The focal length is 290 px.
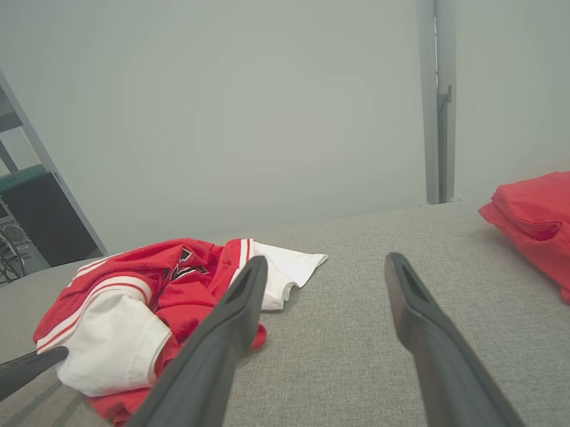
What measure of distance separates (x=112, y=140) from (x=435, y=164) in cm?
78.7

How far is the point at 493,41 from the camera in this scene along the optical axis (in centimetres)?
54.3

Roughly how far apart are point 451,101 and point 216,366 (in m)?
0.709

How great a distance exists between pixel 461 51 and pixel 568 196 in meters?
0.448

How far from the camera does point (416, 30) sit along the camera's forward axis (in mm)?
569

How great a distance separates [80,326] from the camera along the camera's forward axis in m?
0.233

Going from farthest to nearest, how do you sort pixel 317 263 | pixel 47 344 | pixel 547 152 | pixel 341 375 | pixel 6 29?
pixel 6 29
pixel 547 152
pixel 317 263
pixel 47 344
pixel 341 375

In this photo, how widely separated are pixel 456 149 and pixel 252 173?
489mm

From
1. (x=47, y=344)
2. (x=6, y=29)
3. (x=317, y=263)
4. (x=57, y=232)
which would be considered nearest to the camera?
(x=47, y=344)

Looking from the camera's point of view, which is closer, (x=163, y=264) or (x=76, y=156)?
(x=163, y=264)

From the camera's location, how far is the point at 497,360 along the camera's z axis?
0.173 metres

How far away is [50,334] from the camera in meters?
0.255

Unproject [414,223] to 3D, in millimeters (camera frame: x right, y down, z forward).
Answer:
(175, 13, 382)

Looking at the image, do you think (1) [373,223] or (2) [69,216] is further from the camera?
(2) [69,216]

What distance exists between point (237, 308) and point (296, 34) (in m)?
0.661

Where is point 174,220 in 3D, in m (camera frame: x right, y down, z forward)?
(-0.304, 0.023, 0.858)

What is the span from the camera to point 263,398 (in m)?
0.200

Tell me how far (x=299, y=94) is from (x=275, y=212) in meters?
0.291

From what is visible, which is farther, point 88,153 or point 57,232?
point 57,232

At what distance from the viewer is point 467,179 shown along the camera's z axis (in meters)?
0.661

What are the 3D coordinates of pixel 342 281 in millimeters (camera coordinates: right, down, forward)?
(59, 70, 292)

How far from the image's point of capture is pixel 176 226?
86.5 centimetres

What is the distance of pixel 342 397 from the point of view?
0.183 m
